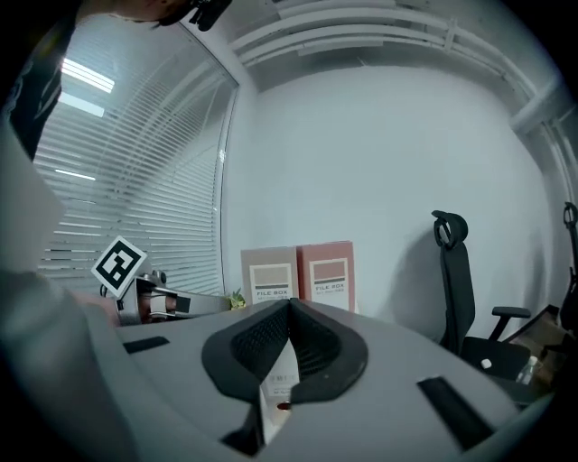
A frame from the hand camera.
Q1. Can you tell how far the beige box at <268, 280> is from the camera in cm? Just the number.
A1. 13

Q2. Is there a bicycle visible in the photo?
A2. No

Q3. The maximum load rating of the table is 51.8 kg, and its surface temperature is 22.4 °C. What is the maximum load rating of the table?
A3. 51.8 kg

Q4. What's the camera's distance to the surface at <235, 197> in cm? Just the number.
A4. 75

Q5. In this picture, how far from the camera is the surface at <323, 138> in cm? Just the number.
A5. 80

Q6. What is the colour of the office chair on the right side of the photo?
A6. Black

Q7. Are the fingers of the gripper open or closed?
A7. Closed

